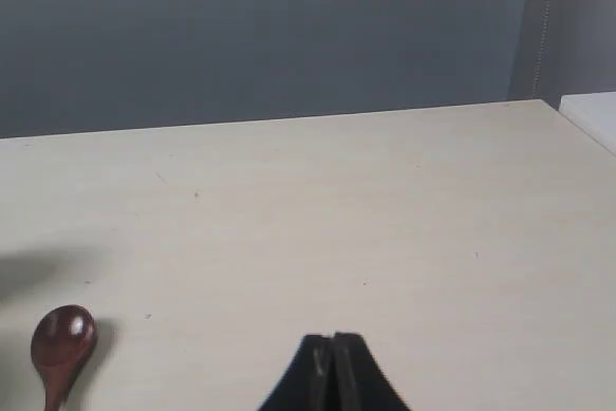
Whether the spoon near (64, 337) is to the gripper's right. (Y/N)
N.
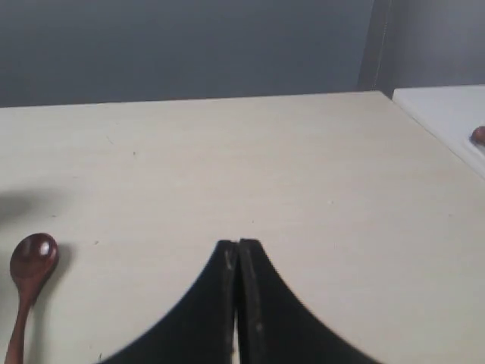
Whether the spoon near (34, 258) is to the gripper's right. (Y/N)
N.
